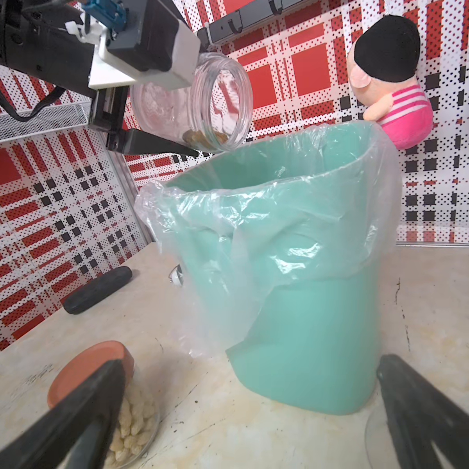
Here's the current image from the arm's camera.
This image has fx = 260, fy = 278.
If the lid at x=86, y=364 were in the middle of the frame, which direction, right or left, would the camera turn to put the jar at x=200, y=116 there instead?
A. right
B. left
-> A
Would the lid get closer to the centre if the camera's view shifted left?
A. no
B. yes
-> B
